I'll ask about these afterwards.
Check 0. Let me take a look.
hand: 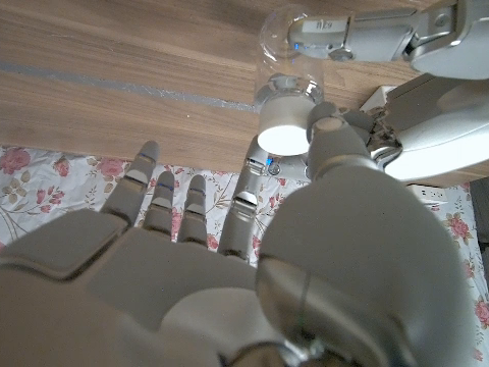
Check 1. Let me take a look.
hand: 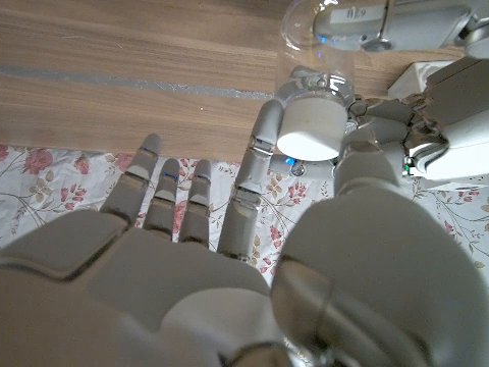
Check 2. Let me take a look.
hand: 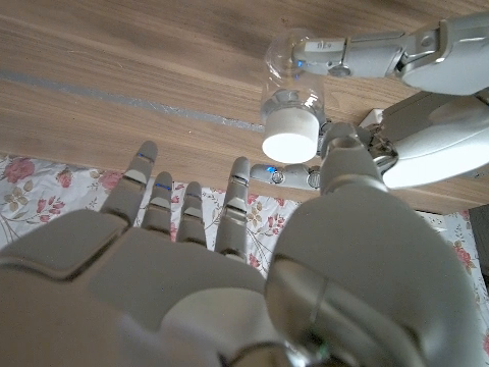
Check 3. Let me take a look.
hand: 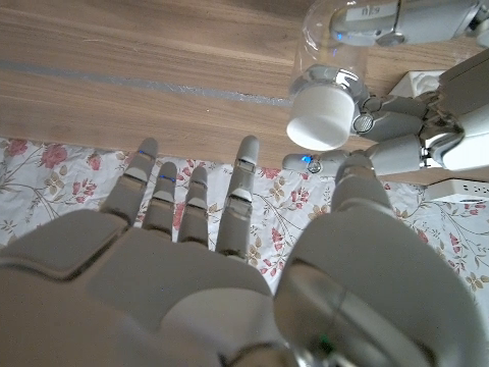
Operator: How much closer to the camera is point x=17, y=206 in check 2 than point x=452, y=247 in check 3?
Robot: 31.6 centimeters
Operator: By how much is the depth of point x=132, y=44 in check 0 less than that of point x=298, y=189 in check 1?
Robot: 39.1 centimeters
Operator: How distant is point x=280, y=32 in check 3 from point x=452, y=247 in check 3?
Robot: approx. 81.5 centimeters
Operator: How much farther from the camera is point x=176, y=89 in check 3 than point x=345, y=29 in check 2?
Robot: 8.8 centimeters
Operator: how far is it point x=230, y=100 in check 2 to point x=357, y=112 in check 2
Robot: approx. 20.8 centimeters
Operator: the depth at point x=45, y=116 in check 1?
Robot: approx. 37.9 centimeters
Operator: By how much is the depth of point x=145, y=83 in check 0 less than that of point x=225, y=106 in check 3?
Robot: 8.4 centimeters
